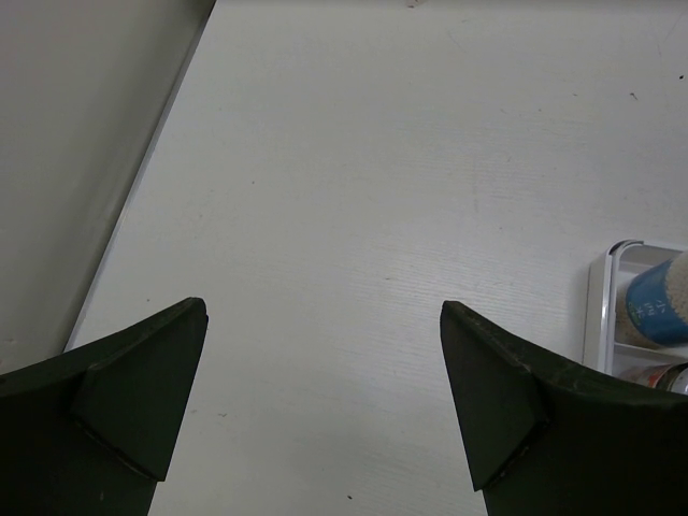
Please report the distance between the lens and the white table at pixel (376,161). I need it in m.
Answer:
0.442
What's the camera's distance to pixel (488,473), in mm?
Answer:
102
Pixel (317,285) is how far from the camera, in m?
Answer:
0.410
